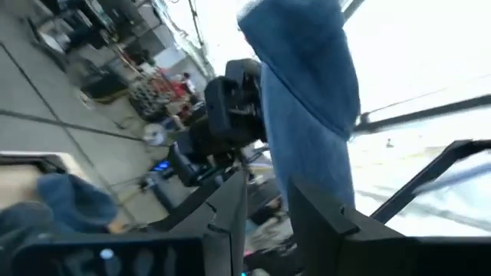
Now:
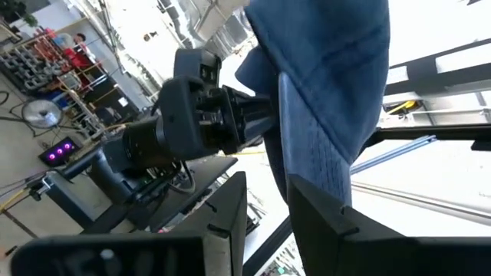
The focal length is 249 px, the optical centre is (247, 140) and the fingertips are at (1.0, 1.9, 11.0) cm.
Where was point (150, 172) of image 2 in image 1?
[209, 159]
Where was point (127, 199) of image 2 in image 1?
[190, 179]
